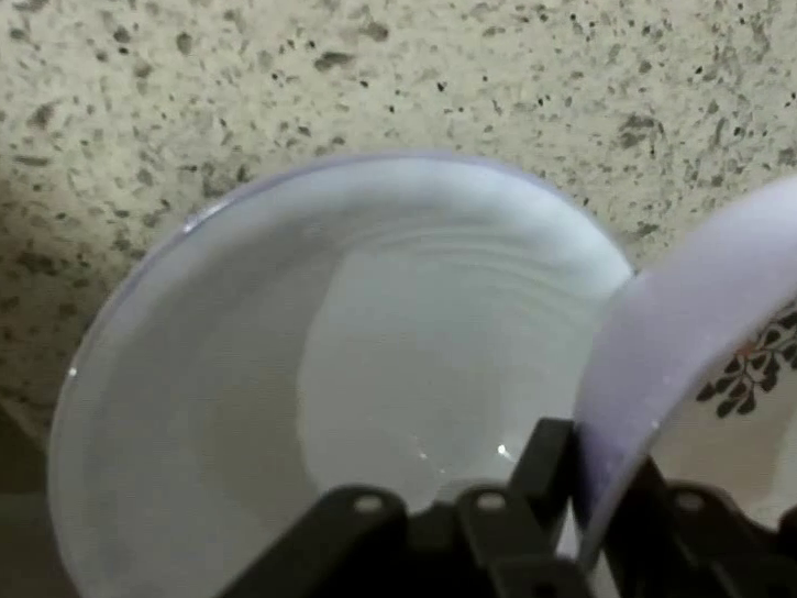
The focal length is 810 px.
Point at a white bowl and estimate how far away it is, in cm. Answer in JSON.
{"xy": [341, 341], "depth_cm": 25.0}
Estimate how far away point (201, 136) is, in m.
0.22
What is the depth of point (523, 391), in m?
0.27
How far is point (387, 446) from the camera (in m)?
0.27
